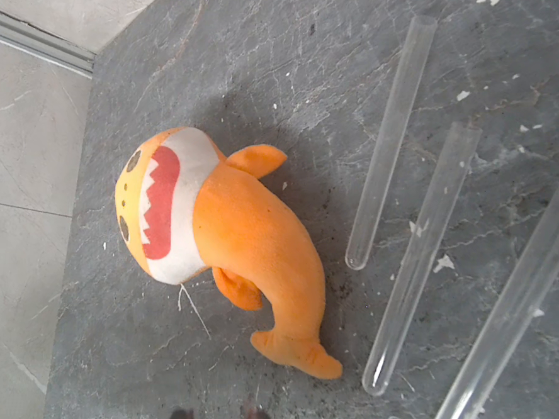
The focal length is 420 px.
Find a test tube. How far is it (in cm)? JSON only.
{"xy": [464, 136], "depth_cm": 23.3}
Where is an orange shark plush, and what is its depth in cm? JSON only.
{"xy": [199, 214], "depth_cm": 29.6}
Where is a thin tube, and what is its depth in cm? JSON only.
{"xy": [422, 28], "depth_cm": 26.1}
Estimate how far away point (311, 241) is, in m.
0.285
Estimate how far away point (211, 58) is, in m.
0.459
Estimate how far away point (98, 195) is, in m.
0.638
